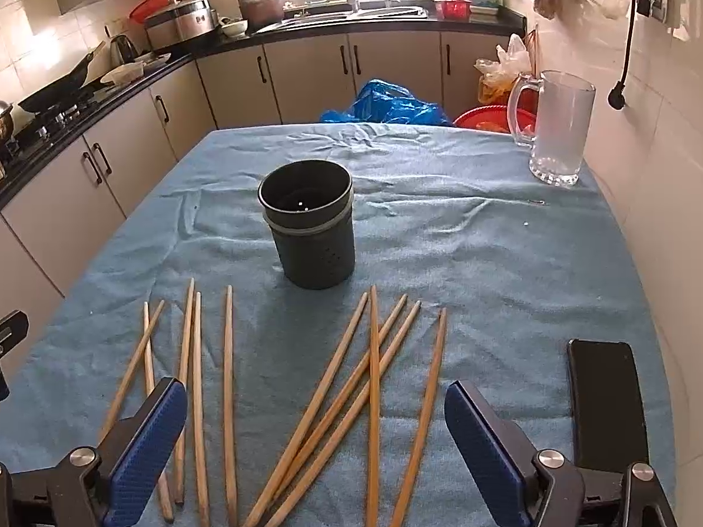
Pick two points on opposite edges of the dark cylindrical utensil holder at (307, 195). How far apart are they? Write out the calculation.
Actual size ≈ 12.3 cm
Edge pixels: (297, 161), (333, 285)
Size in pixels = √((333 - 297)² + (285 - 161)²) = 129 px
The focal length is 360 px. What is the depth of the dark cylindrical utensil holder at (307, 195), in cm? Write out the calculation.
Distance from the camera = focal length × actual size / size in pixels = 360 × 12.3 / 129 = 34.3 cm
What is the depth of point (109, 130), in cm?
103.3
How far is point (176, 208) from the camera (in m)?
0.500
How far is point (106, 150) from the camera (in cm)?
104.4
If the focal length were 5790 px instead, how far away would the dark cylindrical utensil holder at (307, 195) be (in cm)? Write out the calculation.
Distance from the camera = focal length × actual size / size in pixels = 5790 × 12.3 / 129 = 552.1 cm
